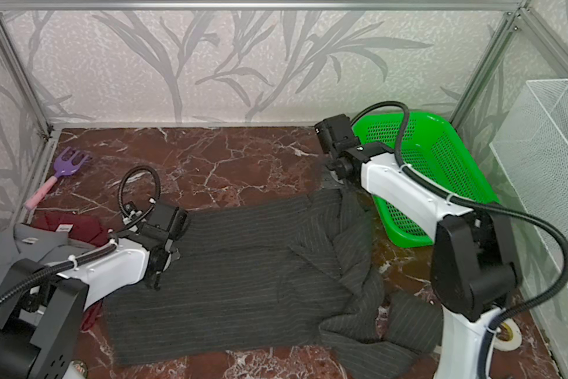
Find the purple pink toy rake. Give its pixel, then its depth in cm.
(65, 166), 114.7 cm
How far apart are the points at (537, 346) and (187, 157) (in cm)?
88.6
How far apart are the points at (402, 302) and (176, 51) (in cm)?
78.7
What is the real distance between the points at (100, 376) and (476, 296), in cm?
67.2
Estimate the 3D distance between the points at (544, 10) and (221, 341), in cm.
99.0
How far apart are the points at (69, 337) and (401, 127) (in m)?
0.596
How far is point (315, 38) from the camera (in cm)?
108.2
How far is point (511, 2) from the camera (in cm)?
97.1
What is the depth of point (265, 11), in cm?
102.2
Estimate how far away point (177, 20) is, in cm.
103.5
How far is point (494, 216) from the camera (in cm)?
53.3
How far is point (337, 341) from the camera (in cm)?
79.3
